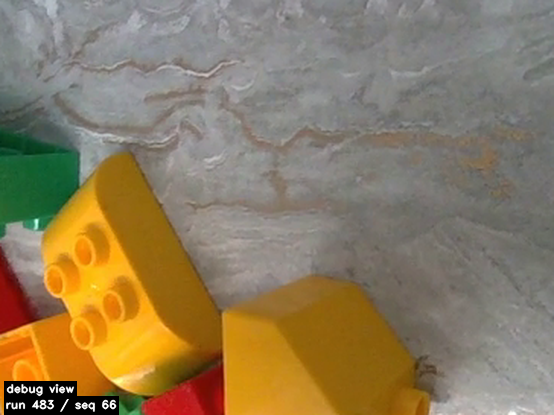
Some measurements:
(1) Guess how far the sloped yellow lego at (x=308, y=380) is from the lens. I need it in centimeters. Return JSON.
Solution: {"answer_cm": 10.8}
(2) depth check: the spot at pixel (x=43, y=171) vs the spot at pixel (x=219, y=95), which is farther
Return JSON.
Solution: {"answer": "spot at pixel (x=43, y=171)"}
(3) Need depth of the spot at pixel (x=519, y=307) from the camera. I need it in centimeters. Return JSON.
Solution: {"answer_cm": 11.4}
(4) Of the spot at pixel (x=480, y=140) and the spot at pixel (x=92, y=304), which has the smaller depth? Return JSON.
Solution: {"answer": "spot at pixel (x=480, y=140)"}
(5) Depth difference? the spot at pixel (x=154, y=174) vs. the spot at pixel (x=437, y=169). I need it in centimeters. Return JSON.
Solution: {"answer_cm": 5.1}
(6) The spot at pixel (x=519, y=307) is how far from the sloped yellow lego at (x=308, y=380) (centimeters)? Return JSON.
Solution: {"answer_cm": 4.5}
